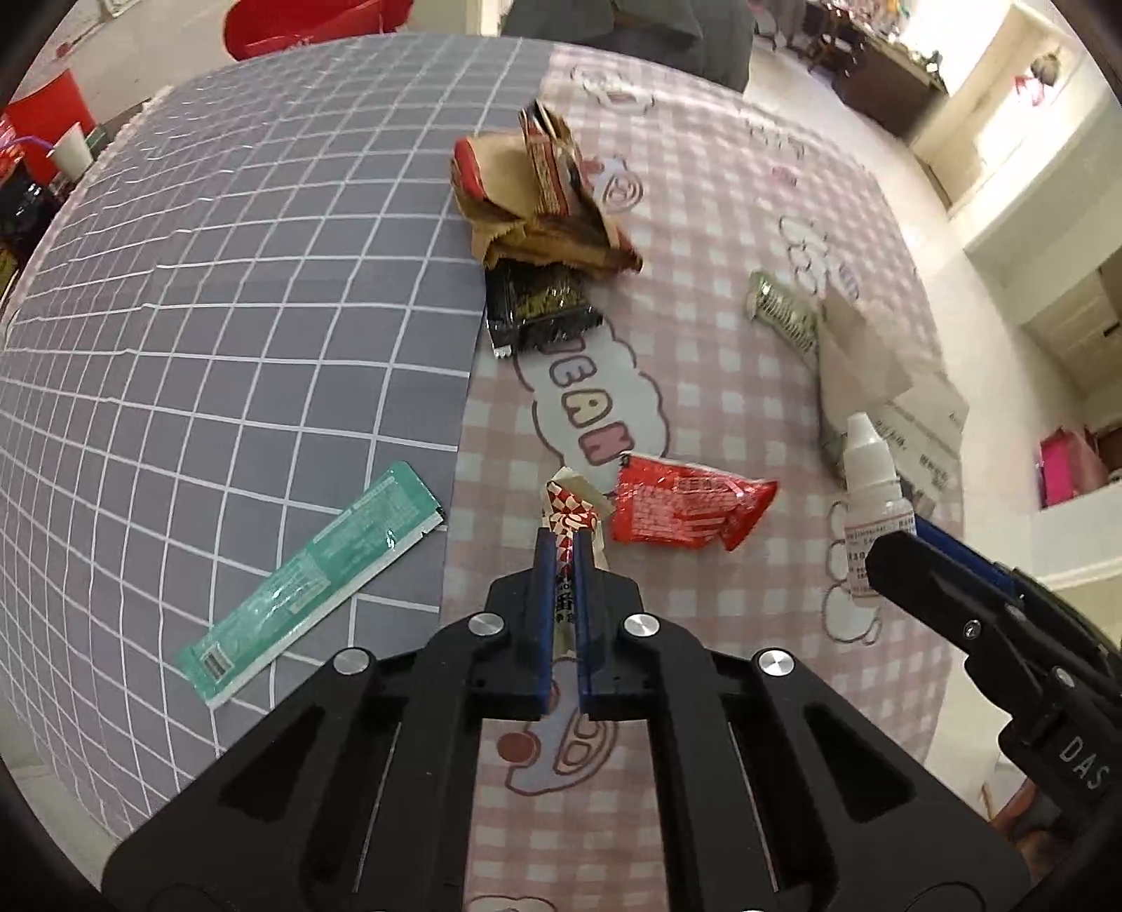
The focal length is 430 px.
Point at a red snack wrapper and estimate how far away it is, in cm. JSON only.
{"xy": [684, 509], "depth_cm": 17.8}
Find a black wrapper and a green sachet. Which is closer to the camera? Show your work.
Black wrapper: at (541, 309), depth ≈ 19.0 cm
Green sachet: at (316, 576), depth ≈ 15.2 cm
Comparison: 15.2 < 19.0
Closer: green sachet
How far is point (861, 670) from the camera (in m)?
0.17
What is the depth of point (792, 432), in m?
0.20
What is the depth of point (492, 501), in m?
0.17
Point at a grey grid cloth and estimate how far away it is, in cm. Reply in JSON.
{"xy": [211, 316], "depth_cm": 18.3}
